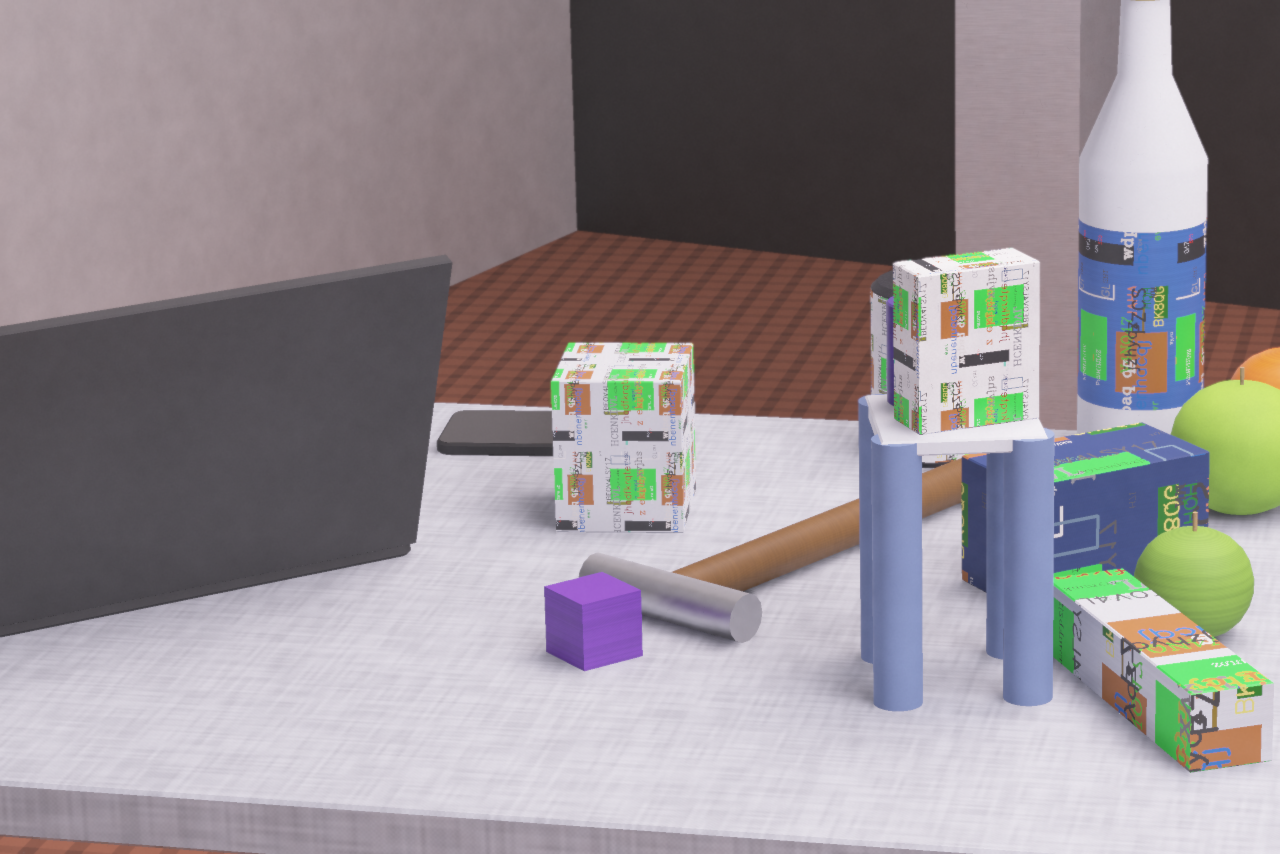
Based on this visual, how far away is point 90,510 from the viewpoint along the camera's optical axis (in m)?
2.01

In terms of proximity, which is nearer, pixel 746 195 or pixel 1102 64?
pixel 1102 64

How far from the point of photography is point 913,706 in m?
1.89

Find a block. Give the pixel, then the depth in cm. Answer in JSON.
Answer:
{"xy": [593, 621], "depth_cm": 195.0}

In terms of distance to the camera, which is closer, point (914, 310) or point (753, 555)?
point (914, 310)

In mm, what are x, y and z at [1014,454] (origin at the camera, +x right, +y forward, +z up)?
(186, 1854, -14)

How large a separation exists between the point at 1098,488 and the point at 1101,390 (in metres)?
0.23

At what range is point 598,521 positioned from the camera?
7.115ft

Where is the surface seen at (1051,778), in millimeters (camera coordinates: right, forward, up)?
(198, 1798, -169)

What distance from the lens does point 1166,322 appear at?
2.22m

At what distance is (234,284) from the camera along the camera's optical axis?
5414 mm

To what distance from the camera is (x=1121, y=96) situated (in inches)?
86.85

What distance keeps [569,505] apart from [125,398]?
307mm

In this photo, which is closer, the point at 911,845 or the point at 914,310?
the point at 911,845

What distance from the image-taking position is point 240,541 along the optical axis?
207.2cm

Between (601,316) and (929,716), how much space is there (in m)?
3.87

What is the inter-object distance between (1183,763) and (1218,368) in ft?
11.87

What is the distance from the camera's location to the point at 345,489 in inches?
82.23
